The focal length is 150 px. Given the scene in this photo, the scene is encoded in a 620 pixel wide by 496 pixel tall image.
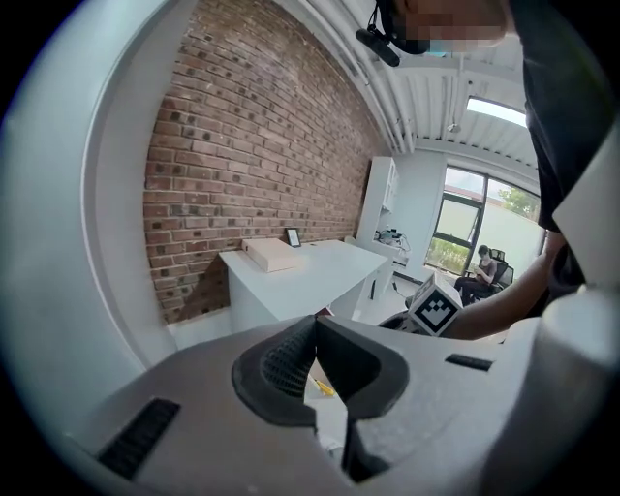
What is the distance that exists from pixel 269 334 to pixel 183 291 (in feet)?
2.88

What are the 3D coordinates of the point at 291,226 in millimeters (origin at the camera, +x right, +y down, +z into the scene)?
(-160, -152, 1101)

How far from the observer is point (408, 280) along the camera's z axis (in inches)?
108.86

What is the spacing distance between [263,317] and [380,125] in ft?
9.23

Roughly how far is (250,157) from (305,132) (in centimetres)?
48.9

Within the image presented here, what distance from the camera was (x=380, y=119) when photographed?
5.409 ft

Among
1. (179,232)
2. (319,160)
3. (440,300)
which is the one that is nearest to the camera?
(440,300)

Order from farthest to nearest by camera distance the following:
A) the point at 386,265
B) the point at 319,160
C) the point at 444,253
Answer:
the point at 444,253, the point at 386,265, the point at 319,160

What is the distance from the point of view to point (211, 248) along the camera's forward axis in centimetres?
69.3

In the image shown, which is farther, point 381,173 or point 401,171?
point 401,171

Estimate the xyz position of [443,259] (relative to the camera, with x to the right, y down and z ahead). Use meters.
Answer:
(2.802, 0.280, 2.517)

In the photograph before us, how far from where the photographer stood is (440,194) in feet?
7.28

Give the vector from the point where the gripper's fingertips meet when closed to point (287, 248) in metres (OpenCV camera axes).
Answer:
(-0.153, -0.040, 0.734)

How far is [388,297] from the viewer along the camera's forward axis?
6.742 feet

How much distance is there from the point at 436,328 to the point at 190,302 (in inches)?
40.29

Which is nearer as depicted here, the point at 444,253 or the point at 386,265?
the point at 386,265

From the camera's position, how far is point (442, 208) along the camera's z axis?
2426 millimetres

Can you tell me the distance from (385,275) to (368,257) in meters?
0.84

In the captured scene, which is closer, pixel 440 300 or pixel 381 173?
pixel 440 300

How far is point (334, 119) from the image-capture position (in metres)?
1.06

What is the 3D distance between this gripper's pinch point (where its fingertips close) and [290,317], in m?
0.36

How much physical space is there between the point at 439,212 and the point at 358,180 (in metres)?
2.18

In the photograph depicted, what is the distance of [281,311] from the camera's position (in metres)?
0.43

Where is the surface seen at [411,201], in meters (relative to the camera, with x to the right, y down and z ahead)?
(1.990, -0.908, 2.553)

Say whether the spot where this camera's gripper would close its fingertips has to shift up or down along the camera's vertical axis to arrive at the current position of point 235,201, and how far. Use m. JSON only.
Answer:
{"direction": "up", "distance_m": 0.293}

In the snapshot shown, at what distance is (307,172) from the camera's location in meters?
1.05

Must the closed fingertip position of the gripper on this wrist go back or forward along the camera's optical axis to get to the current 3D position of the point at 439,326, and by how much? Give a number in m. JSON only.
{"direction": "forward", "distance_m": 0.058}
